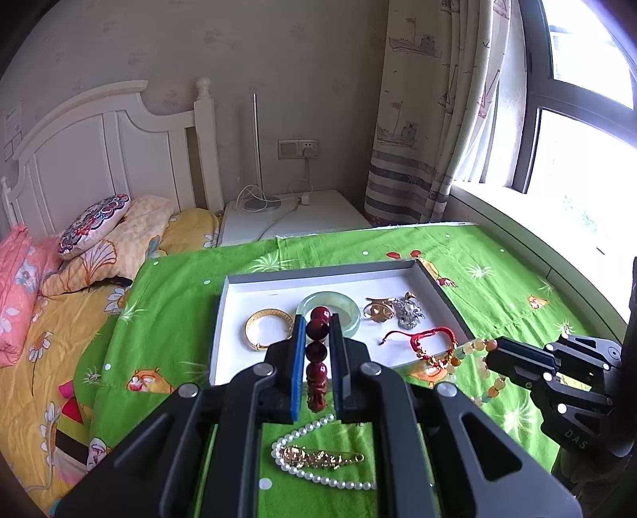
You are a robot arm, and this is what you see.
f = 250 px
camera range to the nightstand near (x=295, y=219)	867 mm
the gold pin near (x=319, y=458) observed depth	164 mm
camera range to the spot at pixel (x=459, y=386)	218 mm
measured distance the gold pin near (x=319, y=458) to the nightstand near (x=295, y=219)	778 mm
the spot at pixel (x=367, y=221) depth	876 mm
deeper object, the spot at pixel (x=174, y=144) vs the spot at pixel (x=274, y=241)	The spot at pixel (x=174, y=144)
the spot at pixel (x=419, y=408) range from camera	65 mm
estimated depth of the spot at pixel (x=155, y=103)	691 mm
